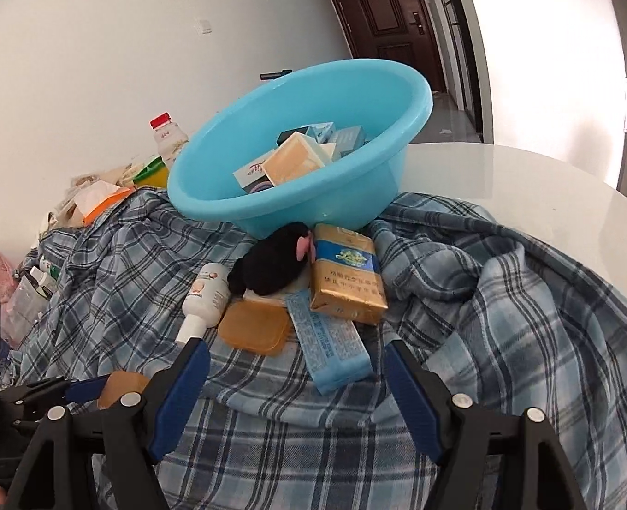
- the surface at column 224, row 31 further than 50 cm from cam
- Yes.
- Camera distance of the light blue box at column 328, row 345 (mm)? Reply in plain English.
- From the viewpoint of this photo, the light blue box at column 328, row 345 is 186 mm away.
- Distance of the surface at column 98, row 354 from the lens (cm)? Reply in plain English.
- The surface at column 98, row 354 has a depth from the camera of 25.1 cm.
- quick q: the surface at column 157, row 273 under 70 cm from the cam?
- Yes.
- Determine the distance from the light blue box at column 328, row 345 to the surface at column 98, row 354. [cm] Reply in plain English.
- Going straight from the light blue box at column 328, row 345 to the surface at column 98, row 354 covers 27.8 cm.
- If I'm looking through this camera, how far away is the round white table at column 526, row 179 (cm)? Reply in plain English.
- The round white table at column 526, row 179 is at a depth of 29.5 cm.
